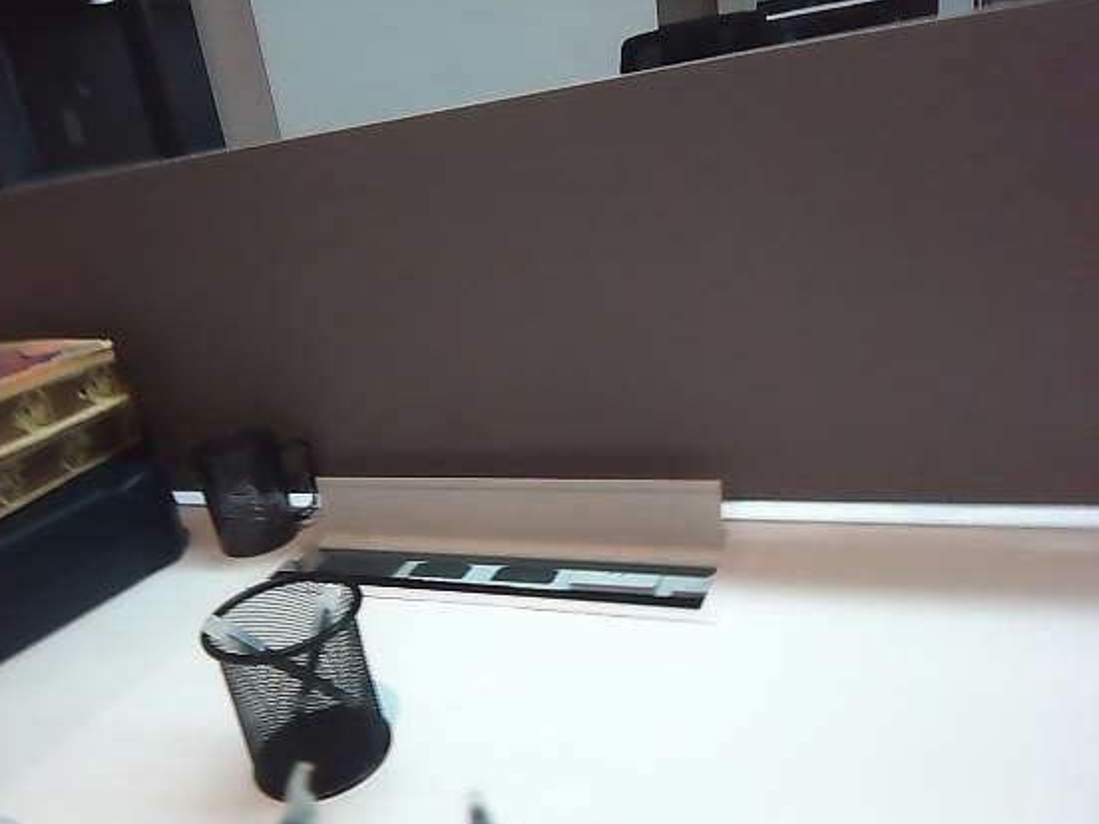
Prompt: How wide is the dark mug, for grasping purposes?
(a) 51 mm
(b) 26 mm
(c) 101 mm
Response: (c) 101 mm

Prompt: Estimate how far from the lens the dark mug is.
(a) 544 mm
(b) 1231 mm
(c) 818 mm
Response: (c) 818 mm

